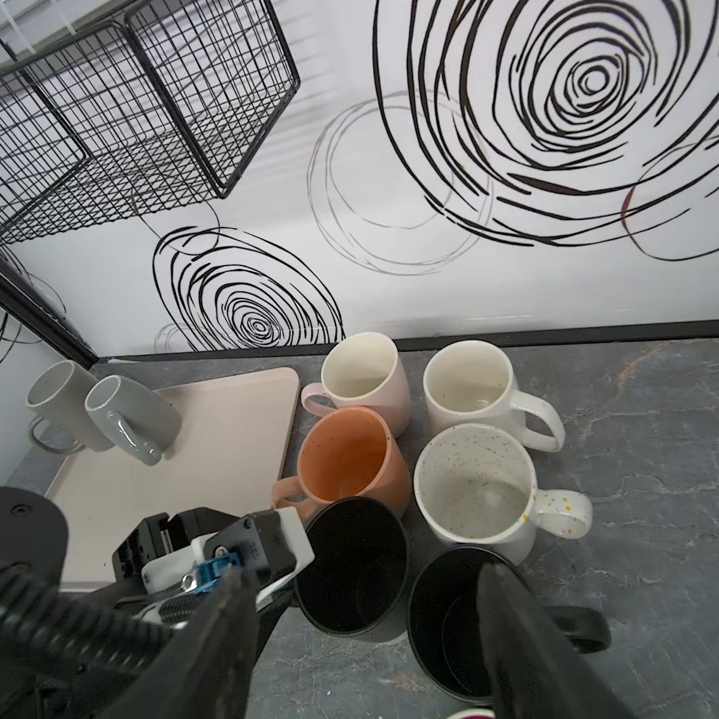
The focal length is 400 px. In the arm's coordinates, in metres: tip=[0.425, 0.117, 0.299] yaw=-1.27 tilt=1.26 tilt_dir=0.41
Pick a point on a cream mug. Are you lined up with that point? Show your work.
Cream mug: pixel (362, 370)
Going straight down, the gripper lands at: (493, 711)
Error right in the image ≈ -0.072 m
Error up in the image ≈ 0.266 m
Image right, in the arm's axes = (cos(yaw), sin(yaw)) = (cos(-1.27), sin(-1.27)) = (0.296, -0.955)
Image up, in the arm's axes = (-sin(yaw), cos(yaw)) = (0.955, 0.296)
Move = error right × image right + error up × image up = -0.072 × (0.296, -0.955) + 0.266 × (0.955, 0.296) = (0.233, 0.147) m
Goal = tip + move = (0.425, 0.117) + (0.233, 0.147) = (0.658, 0.264) m
Length of the move = √(0.233² + 0.147²) = 0.275 m
Lined up (within 0.02 m)? 0.275 ≥ 0.02, so no
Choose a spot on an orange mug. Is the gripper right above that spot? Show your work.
Orange mug: pixel (350, 462)
Going straight down, the gripper lands at: (493, 711)
Error right in the image ≈ -0.102 m
Error up in the image ≈ 0.192 m
Image right, in the arm's axes = (cos(yaw), sin(yaw)) = (cos(-1.27), sin(-1.27)) = (0.296, -0.955)
Image up, in the arm's axes = (-sin(yaw), cos(yaw)) = (0.955, 0.296)
Move = error right × image right + error up × image up = -0.102 × (0.296, -0.955) + 0.192 × (0.955, 0.296) = (0.153, 0.154) m
Goal = tip + move = (0.425, 0.117) + (0.153, 0.154) = (0.578, 0.271) m
Length of the move = √(0.153² + 0.154²) = 0.217 m
Lined up (within 0.02 m)? 0.217 ≥ 0.02, so no
